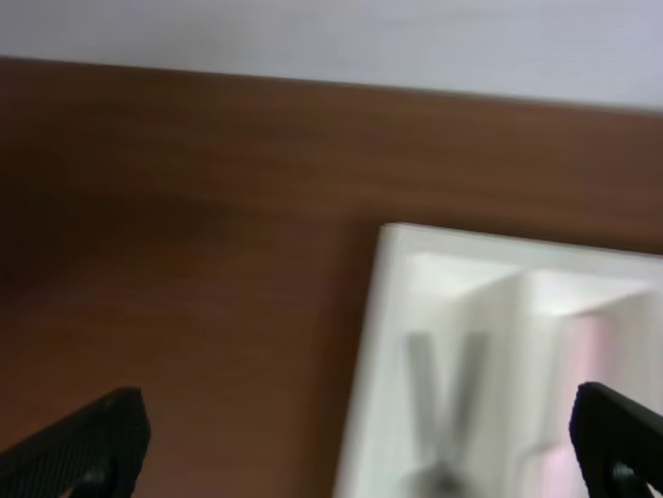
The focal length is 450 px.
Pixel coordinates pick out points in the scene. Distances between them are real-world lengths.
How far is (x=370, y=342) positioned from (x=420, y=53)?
0.266 metres

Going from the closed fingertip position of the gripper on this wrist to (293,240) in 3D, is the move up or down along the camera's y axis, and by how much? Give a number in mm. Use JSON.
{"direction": "up", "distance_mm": 41}

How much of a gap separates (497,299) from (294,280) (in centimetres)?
15.6

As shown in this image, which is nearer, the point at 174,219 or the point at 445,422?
the point at 445,422

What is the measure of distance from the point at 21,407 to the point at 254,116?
0.309 metres

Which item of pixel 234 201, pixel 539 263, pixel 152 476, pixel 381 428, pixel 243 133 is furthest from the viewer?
pixel 243 133

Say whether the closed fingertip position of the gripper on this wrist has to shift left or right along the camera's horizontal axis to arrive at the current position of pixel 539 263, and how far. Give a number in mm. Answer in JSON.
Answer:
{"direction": "right", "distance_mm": 133}

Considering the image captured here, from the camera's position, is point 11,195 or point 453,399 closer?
point 453,399

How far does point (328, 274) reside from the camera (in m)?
0.360

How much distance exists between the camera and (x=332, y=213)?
0.386 m

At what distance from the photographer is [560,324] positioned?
31.2 centimetres

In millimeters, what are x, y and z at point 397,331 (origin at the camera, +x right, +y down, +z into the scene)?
(43, 53, 287)

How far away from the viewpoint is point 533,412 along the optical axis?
28.9 centimetres

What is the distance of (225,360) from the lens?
1.119ft

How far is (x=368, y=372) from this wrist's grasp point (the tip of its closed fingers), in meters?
0.187

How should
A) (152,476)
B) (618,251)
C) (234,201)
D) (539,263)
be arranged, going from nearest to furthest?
(539,263) → (152,476) → (618,251) → (234,201)

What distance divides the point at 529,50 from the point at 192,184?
0.319m

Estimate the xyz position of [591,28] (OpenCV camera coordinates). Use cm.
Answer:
(20.6, -17.5, 33.8)

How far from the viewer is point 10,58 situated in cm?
53.7

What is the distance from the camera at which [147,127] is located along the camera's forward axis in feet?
1.514

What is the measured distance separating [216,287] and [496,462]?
242mm

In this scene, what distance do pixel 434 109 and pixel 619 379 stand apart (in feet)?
0.907

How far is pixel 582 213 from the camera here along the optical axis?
0.352 metres

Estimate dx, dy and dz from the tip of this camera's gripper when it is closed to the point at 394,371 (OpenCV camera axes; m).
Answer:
(0.033, 0.042, 0.182)

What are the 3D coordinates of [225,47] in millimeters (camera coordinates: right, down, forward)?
(-102, -196, 445)

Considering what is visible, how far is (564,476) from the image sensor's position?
0.271 m

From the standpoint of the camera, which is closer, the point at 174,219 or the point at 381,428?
the point at 381,428
